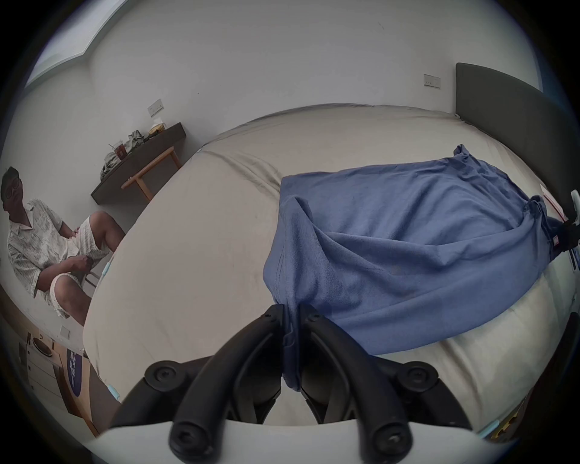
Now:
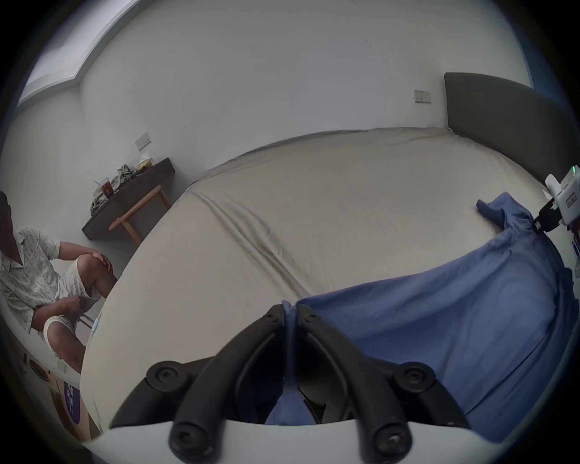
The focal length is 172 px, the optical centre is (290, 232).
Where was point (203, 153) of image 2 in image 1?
[214, 118]
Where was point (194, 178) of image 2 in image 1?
[205, 141]
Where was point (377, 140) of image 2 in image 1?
[381, 114]
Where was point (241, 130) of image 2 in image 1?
[253, 97]
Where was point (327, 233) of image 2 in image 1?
[325, 172]
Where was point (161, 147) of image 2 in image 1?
[172, 113]
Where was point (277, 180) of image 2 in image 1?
[285, 139]
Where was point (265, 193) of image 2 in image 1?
[275, 147]
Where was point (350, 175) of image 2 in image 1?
[350, 136]
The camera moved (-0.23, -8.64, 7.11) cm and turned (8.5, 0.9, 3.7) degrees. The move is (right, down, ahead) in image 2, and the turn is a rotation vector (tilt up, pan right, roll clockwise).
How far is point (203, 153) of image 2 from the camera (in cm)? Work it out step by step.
In image 1: (214, 118)
Lens distortion: too large to triangulate
Depth ≈ 107.3 cm
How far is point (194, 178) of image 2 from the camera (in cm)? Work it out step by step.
In image 1: (205, 141)
Lens distortion: too large to triangulate
Depth ≈ 120.0 cm
